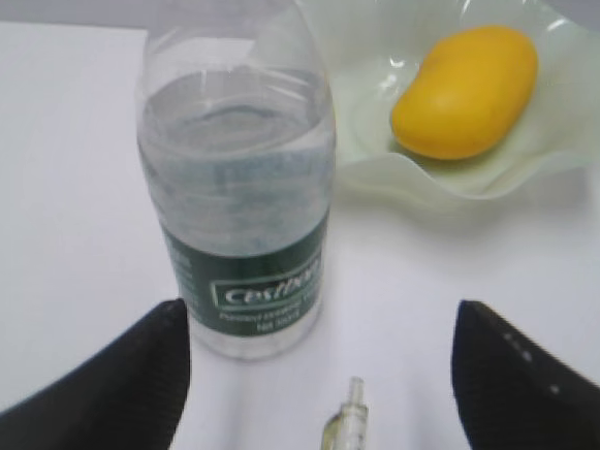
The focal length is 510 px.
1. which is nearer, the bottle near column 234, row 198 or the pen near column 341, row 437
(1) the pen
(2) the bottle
2
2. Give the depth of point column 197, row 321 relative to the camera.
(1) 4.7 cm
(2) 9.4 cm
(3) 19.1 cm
3
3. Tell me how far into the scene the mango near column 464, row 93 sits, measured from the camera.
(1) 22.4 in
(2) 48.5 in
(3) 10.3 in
3
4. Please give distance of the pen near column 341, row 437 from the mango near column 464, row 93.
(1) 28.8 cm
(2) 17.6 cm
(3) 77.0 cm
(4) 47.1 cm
2
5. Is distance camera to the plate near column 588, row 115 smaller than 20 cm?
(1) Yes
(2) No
2
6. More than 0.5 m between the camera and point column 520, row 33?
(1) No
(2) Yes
1
